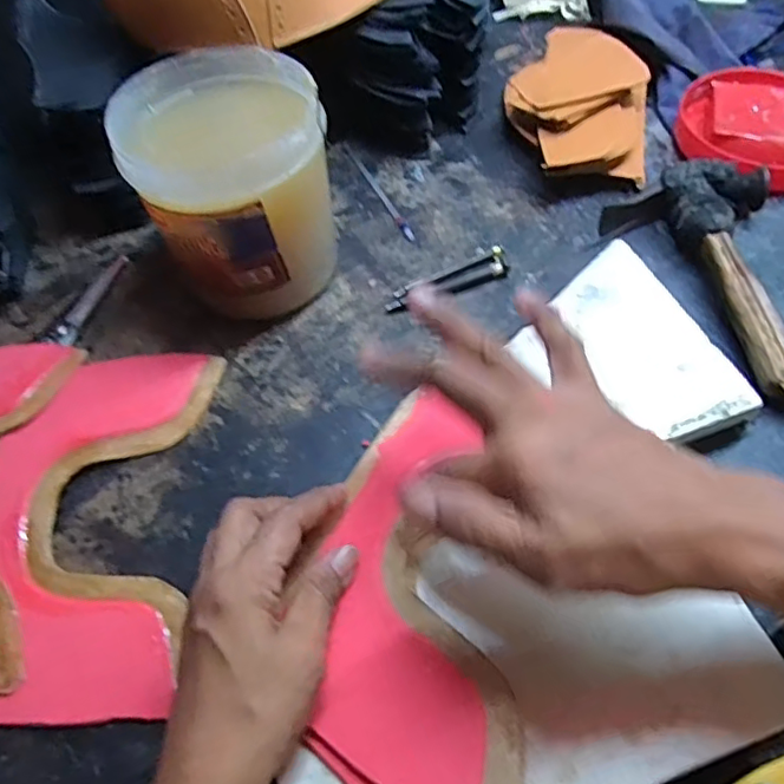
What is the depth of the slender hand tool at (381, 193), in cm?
51.3
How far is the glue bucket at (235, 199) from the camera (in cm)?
42.6
